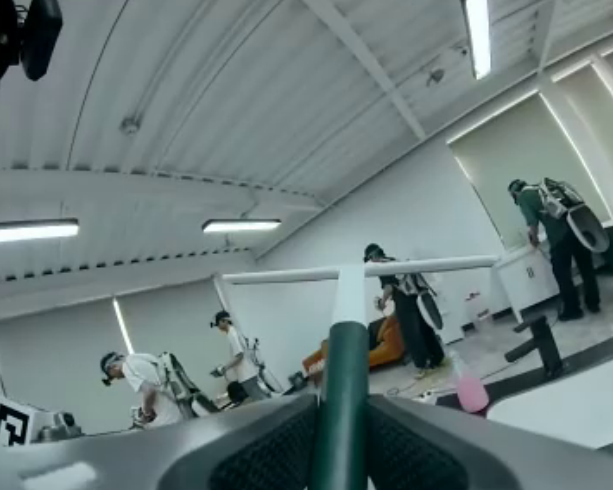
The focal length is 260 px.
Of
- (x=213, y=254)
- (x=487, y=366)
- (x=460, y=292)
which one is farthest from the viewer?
(x=213, y=254)

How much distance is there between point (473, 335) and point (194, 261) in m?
4.374

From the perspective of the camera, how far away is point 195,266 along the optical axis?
4287 mm

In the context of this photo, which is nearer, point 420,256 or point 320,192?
point 420,256

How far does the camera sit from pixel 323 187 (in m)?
3.947

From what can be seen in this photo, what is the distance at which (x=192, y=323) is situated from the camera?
13.199 feet

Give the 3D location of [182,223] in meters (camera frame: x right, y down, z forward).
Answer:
(-1.566, -0.282, 3.192)

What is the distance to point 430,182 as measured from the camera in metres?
3.329

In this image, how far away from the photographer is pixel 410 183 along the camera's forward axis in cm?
350.8

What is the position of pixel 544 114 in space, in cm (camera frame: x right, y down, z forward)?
(306.3, -182.3, 243.1)

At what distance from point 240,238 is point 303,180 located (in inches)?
67.13

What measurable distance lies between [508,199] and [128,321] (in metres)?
5.443

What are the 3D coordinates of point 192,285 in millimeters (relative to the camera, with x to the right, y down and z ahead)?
(-1954, 668, 4307)

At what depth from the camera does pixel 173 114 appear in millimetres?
1713

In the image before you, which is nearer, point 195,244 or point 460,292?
point 460,292

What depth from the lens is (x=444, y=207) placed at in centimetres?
322.8

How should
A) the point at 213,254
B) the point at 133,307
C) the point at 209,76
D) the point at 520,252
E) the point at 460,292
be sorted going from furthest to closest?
the point at 213,254 → the point at 133,307 → the point at 460,292 → the point at 520,252 → the point at 209,76

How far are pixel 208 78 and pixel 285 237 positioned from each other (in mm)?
3347

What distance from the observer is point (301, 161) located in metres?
3.032

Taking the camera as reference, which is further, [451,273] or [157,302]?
[157,302]

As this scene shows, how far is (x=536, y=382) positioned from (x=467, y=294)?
2.954m

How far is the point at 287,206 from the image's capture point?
11.511 feet

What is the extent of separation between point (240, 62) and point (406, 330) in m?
2.772
